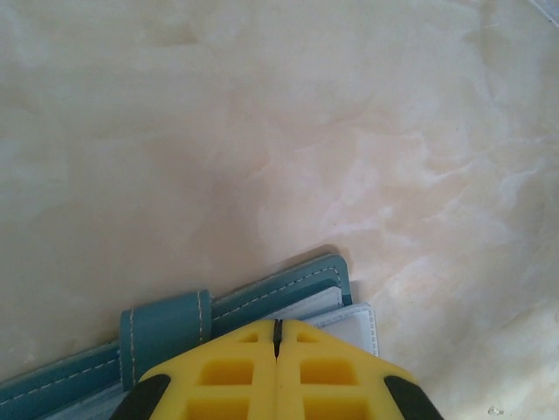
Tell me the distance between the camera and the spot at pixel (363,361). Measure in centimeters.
Estimated at 6.9 centimeters.
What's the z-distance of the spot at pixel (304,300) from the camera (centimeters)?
Roughly 10.1 centimeters.
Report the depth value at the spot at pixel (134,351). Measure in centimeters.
I'd estimate 8.3 centimeters.
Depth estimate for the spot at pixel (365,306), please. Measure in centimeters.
11.1 centimeters.
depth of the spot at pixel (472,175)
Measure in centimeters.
12.5 centimeters.
